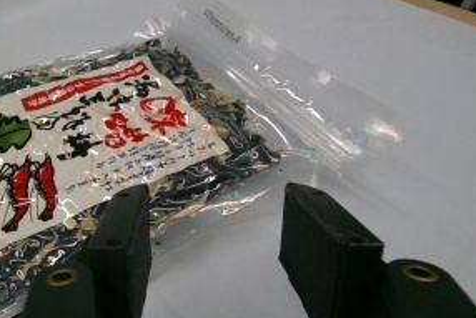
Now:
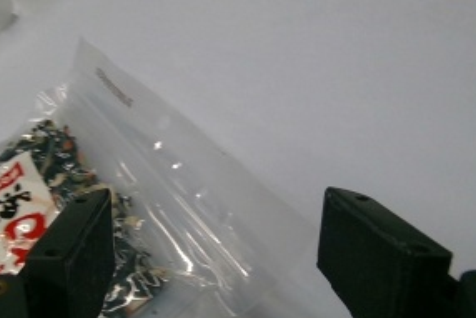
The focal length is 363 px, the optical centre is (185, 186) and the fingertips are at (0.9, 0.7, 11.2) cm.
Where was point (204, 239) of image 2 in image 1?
[313, 132]
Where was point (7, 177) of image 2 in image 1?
[132, 70]
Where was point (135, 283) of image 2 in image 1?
[259, 153]
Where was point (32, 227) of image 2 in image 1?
[164, 105]
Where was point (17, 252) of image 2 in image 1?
[151, 121]
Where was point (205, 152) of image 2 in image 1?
[313, 78]
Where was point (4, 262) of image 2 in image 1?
[141, 126]
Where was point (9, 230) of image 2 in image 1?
[143, 104]
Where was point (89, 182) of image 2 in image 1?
[206, 86]
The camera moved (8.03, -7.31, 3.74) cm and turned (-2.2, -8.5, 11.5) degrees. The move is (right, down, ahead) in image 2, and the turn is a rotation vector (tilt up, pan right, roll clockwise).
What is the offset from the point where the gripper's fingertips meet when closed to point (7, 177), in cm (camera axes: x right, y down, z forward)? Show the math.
Same point in image 1: (132, 70)
Lens distortion: small
Without the rotation = (132, 70) rotated by (2.2, 8.5, -11.5) degrees = (162, 64)
Disparity in x = 162 - 7 = 155 px
Pixels from centre = 162 - 185 = -23 px
Depth = (focal length * move right - pixels from centre * move ahead) / disparity = (363 * 8.03 - (-23) * 3.74) / 155 = (2914.89 - (-86.02)) / 155 = 3000.91 / 155 = 19.4 cm
Right of the camera = (x - centre x) * depth / focal length = (7 - 185) * 19.4 / 363 = -9.5 cm
Down from the camera = (y - centre y) * depth / focal length = (177 - 186) * 19.4 / 363 = -0.5 cm
Offset = (right, down, depth) - fingertips = (-9.5, -0.5, 19.4) - (0.9, 0.7, 11.2) = (-10.4, -1.2, 8.2) cm
If I closed now, would that point be between the fingertips? no
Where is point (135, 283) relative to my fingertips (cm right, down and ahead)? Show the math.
Same point in image 1: (259, 153)
Lens distortion: small
Without the rotation = (259, 153) rotated by (2.2, 8.5, -11.5) degrees = (307, 117)
Disparity in x = 307 - 135 = 172 px
Pixels from centre = 307 - 185 = 122 px
Depth = (focal length * move right - pixels from centre * move ahead) / disparity = (363 * 8.03 - 122 * 3.74) / 172 = (2914.89 - 456.28) / 172 = 2458.61 / 172 = 14.3 cm
Right of the camera = (x - centre x) * depth / focal length = (135 - 185) * 14.3 / 363 = -2.0 cm
Down from the camera = (y - centre y) * depth / focal length = (283 - 186) * 14.3 / 363 = 3.8 cm
Offset = (right, down, depth) - fingertips = (-2.0, 3.8, 14.3) - (0.9, 0.7, 11.2) = (-2.9, 3.1, 3.1) cm
If I closed now, would that point be between the fingertips? no
